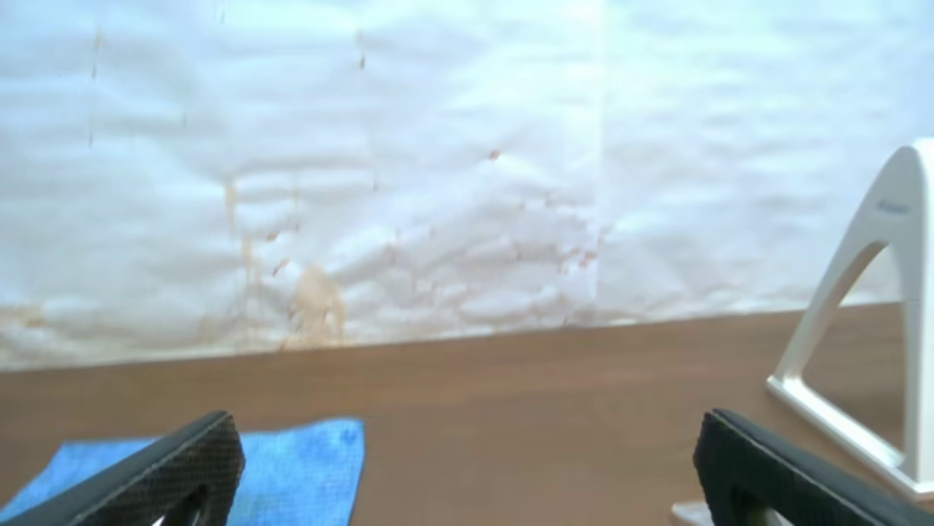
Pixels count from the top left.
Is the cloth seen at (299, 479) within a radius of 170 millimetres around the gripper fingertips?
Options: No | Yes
No
